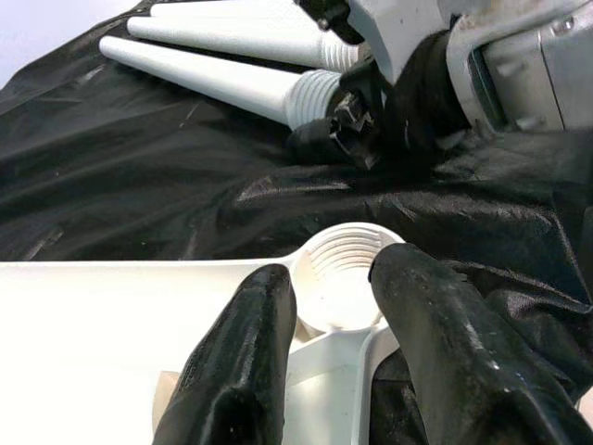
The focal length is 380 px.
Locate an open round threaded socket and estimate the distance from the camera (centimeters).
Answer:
[343, 278], 18.9 centimeters

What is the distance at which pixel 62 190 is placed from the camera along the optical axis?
295 mm

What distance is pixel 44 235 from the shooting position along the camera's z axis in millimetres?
271

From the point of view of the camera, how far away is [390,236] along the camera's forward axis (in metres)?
0.176

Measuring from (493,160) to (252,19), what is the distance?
0.278 meters

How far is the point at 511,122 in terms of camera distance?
0.542 feet

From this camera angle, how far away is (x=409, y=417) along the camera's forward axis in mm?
149

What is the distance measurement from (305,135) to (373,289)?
15.3cm

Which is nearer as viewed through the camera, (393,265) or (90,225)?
(393,265)

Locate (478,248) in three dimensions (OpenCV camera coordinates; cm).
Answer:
(8.4, 1.3, 17.9)

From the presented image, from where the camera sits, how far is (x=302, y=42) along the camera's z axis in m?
0.314

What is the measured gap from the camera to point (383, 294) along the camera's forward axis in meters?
0.098

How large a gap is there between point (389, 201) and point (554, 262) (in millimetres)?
82

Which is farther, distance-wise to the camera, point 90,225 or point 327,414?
point 90,225

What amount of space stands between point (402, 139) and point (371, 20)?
0.060 meters

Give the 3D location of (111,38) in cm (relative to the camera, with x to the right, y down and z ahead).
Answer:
(-26.0, -24.8, 50.0)

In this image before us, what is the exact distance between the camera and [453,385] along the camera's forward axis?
0.062 m

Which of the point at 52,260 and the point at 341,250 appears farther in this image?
the point at 52,260
